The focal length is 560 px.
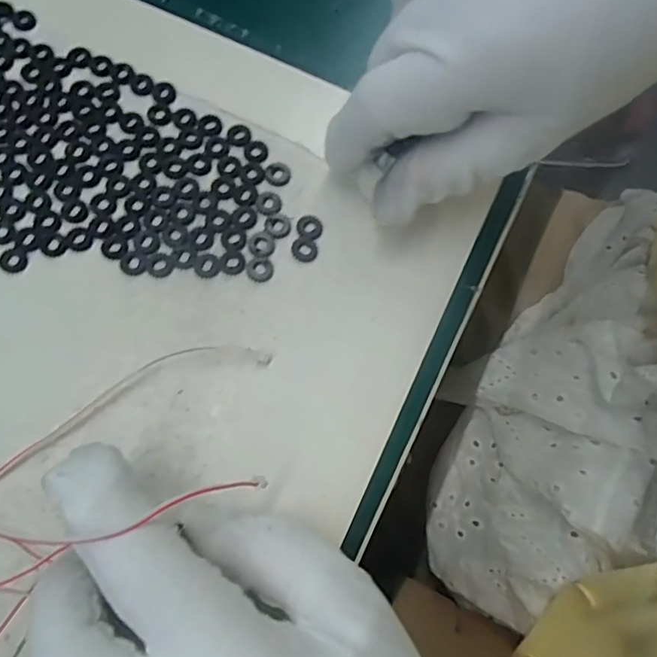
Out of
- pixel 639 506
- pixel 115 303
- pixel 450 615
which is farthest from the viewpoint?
pixel 450 615

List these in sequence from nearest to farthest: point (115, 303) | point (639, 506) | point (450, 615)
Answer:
1. point (115, 303)
2. point (639, 506)
3. point (450, 615)

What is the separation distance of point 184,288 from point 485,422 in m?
0.226

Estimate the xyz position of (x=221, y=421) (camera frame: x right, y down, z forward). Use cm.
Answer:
(-3.9, 3.4, 20.3)

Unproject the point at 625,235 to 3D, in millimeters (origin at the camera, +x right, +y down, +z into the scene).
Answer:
(189, -59, 356)

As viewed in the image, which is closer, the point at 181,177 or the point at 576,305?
the point at 181,177

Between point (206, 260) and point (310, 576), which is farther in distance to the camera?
point (206, 260)

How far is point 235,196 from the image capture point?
0.761 feet

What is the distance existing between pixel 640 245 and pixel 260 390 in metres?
0.281

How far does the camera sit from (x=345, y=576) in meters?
0.170

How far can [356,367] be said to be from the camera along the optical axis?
21.6cm

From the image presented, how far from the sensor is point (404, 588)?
0.340 meters

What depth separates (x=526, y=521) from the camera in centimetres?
33.3

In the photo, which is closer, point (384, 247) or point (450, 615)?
point (384, 247)

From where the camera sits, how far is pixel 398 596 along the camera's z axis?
0.335 metres

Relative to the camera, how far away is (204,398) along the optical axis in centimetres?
20.6

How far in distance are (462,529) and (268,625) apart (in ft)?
0.701

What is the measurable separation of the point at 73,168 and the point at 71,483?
13.8 centimetres

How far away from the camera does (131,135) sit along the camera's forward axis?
0.237 metres

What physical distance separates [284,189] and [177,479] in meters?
0.123

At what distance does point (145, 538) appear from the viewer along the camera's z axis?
0.149m

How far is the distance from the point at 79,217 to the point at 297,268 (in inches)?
3.59

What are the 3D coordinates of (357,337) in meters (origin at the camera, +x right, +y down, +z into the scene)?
(0.011, 0.004, 0.219)
